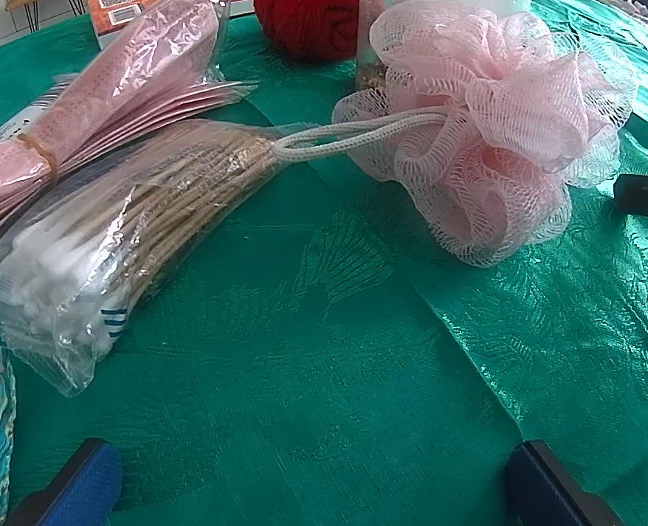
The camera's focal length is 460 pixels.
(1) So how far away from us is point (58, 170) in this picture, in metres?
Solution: 0.140 metres.
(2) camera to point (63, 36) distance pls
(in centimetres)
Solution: 34.6 centimetres.
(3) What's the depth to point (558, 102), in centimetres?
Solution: 10.8 centimetres.
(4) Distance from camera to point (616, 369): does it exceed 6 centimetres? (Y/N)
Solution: Y.
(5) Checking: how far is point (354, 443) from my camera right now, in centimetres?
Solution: 11.0 centimetres.
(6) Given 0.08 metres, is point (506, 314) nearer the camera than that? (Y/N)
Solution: N.
